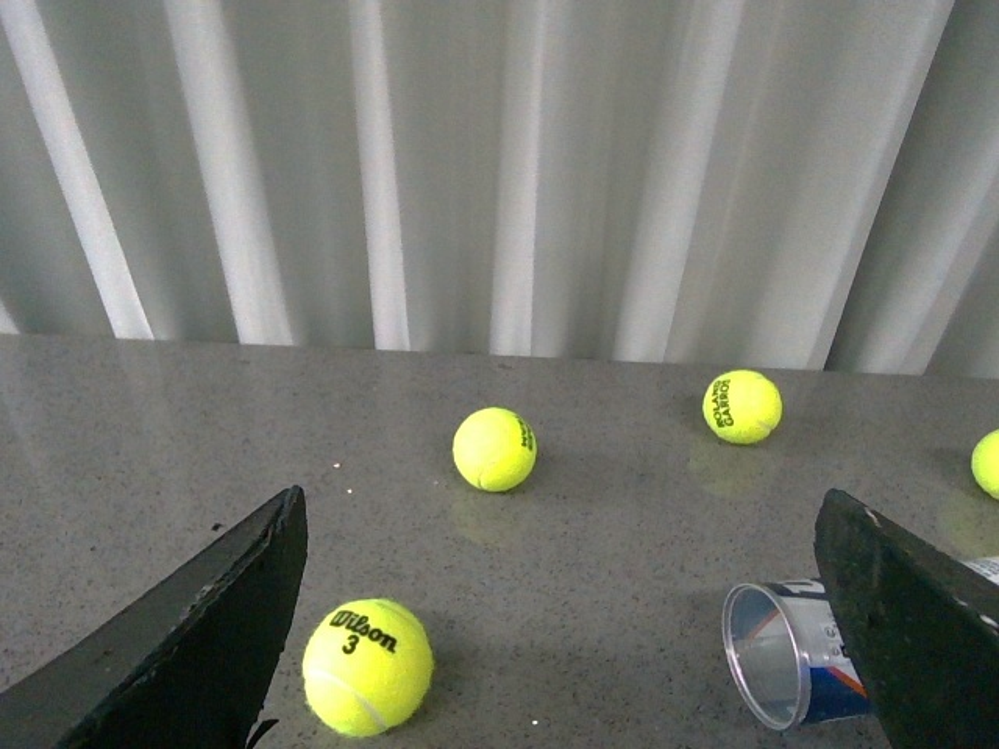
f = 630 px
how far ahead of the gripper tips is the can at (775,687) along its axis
0.156 m
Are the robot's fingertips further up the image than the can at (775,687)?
Yes
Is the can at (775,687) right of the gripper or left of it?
Right
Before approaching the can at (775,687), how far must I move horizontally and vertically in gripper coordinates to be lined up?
Right by 0.159 m, down by 0.279 m
